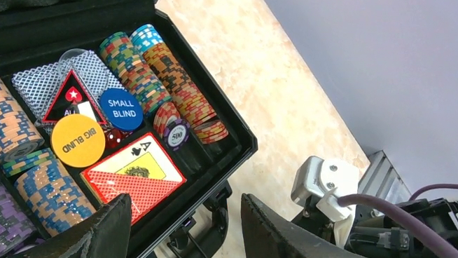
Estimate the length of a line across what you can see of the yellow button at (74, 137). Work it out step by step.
Physical size ≈ 4.7 cm
Edge pixels: (58, 121), (97, 160)
Apparent size = √((97 − 58)² + (160 − 121)²) = 55 px
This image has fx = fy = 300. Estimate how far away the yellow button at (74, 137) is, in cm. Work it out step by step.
Distance = focal length × physical size ÷ apparent size = 300 × 4.7 ÷ 55 = 25.6 cm
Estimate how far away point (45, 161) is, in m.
0.23
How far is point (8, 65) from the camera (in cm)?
25.5
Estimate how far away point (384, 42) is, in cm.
62.1
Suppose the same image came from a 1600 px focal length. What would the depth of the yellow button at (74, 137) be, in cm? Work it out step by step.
Distance = focal length × physical size ÷ apparent size = 1600 × 4.7 ÷ 55 = 136.7 cm
